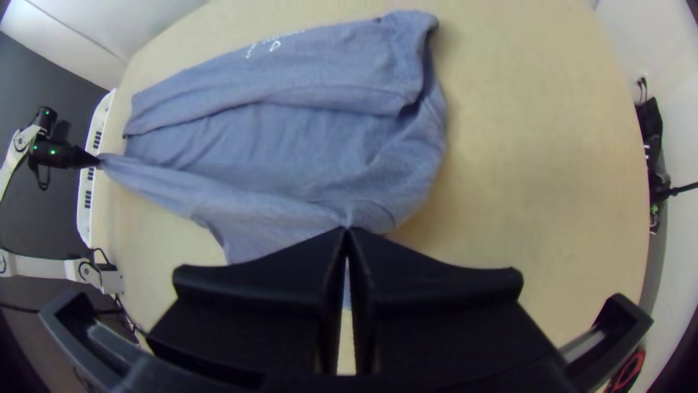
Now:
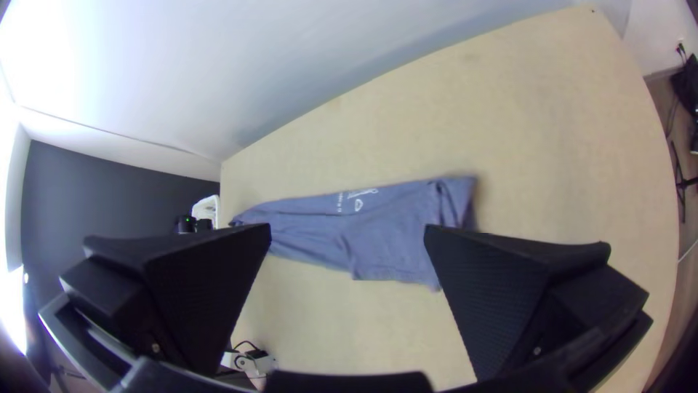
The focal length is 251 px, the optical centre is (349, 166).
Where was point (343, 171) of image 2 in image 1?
[230, 35]
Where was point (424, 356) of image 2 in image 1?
hidden
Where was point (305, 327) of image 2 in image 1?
[145, 226]
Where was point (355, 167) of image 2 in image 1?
[242, 30]
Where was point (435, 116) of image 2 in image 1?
out of view
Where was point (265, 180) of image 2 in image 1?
[158, 60]
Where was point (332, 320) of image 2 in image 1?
[169, 213]
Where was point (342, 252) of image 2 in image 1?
[197, 119]
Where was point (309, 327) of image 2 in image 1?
[148, 226]
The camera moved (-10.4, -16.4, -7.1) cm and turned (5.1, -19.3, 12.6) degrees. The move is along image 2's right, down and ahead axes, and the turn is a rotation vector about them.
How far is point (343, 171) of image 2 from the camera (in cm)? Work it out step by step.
Match in image 1: (230, 35)
Lens distortion: too large to triangulate
Depth by eye ≈ 49.5 cm
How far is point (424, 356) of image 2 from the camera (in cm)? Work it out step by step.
Match in image 1: hidden, so can't triangulate
Depth by eye ≈ 31.4 cm
